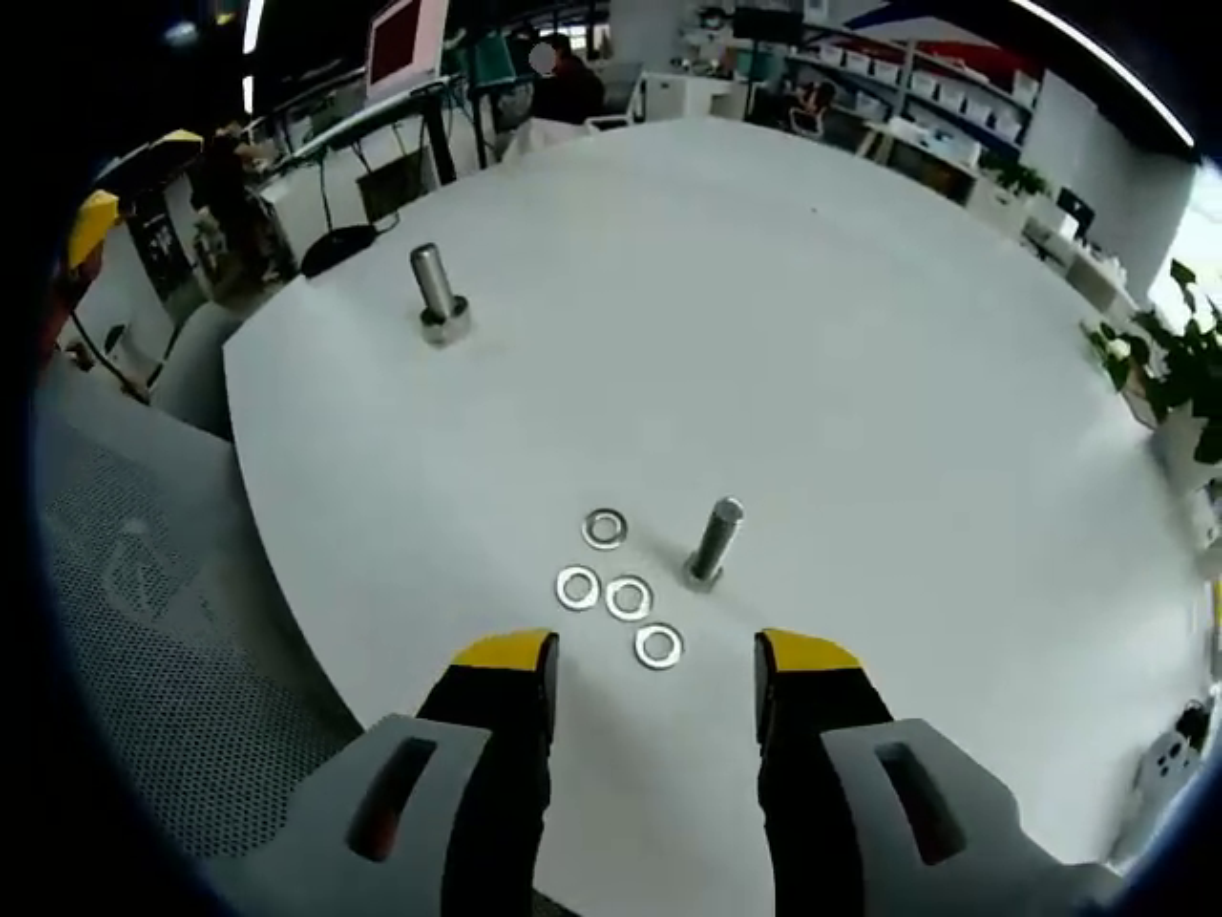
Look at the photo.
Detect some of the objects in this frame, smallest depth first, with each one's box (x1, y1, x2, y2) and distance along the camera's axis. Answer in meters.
- silver metal bolt: [684, 497, 745, 592]; 0.145 m
- silver metal bolt: [411, 243, 456, 323]; 0.220 m

